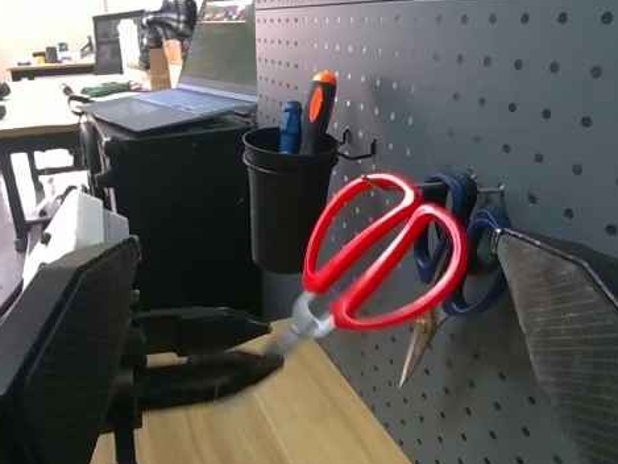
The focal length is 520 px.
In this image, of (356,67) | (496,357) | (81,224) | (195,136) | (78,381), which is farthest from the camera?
(195,136)

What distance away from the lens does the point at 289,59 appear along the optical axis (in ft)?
1.862

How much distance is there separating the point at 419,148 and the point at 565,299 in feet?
0.965

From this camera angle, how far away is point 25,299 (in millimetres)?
73

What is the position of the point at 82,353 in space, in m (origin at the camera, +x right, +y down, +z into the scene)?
(-0.034, 0.018, 0.076)

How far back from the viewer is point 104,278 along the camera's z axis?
87 millimetres

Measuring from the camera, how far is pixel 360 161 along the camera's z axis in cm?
44.9

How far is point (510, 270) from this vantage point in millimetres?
106

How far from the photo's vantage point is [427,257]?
1.156 ft

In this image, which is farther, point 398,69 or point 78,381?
point 398,69

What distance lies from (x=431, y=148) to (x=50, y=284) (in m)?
0.315

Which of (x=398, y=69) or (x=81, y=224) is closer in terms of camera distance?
(x=81, y=224)

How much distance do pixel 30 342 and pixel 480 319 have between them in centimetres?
32.0

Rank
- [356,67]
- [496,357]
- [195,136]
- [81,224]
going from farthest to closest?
[195,136] > [356,67] > [496,357] > [81,224]

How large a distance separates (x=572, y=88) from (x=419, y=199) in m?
0.094

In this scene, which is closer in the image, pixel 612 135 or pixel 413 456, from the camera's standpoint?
pixel 612 135

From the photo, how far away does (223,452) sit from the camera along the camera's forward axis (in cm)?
46.4

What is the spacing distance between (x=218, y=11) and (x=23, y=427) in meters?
1.135

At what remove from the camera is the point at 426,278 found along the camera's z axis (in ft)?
1.155

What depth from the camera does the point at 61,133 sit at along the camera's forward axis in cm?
118.8

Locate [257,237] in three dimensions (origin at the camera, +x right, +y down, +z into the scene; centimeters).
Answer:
(-4.5, 0.5, 45.7)

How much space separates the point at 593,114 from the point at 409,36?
0.151 meters

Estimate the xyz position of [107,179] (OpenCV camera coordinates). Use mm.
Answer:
(-318, -82, 795)
